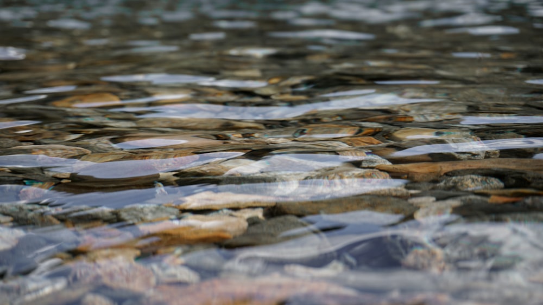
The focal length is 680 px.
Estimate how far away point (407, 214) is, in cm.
73.2
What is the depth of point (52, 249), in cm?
70.6
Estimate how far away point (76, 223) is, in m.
0.742
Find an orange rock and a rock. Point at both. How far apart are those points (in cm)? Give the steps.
Orange rock: at (88, 99), depth ≈ 122.9 cm
Rock: at (347, 206), depth ≈ 75.4 cm
Difference across the image ≈ 44.5 cm
Depth difference = 122.9 − 75.4 = 47.5 cm
Total distance = √(difference across the image² + depth difference²) = √(44.5² + 47.5²) = 65.1 cm
